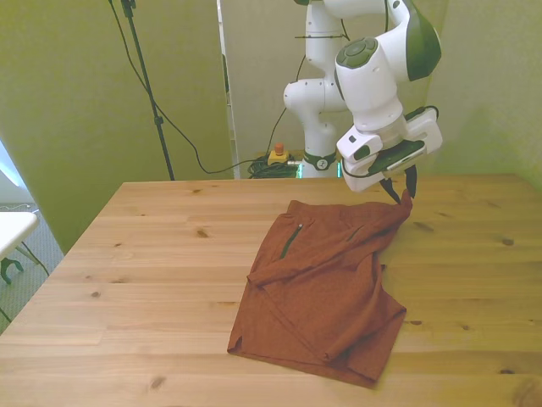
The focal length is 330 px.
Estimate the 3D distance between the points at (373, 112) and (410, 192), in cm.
24.0
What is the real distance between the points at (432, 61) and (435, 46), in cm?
2.3
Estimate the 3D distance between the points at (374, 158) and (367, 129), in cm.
7.7
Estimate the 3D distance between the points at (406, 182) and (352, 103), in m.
0.236
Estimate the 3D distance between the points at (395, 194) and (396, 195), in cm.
0.4
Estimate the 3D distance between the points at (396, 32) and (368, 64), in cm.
12.3
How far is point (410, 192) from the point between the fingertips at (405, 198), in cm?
2.3
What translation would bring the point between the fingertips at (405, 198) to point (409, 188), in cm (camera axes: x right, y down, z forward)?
-0.3, -2.1, -2.9
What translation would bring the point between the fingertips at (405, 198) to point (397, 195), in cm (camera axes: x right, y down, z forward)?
-2.6, -0.7, -2.4
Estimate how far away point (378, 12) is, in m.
0.693
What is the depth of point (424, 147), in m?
0.642
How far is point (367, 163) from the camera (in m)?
0.641
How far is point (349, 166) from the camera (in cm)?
62.8
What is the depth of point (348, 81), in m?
0.534
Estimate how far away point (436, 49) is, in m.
0.559
